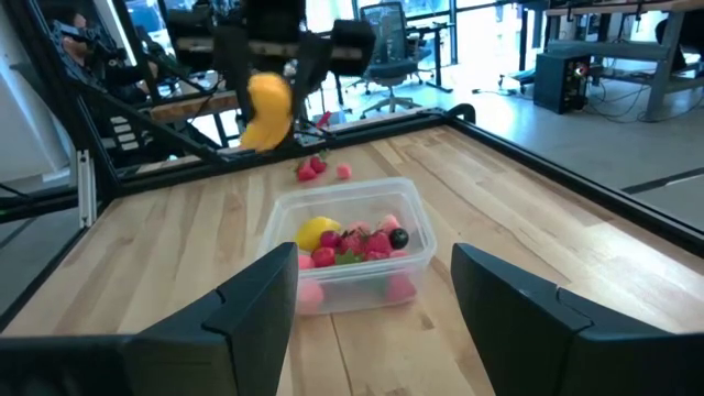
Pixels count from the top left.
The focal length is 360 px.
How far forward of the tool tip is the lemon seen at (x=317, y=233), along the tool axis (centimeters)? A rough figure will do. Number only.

28

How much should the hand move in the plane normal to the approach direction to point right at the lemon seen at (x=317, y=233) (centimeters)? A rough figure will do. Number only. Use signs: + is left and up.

5, -13

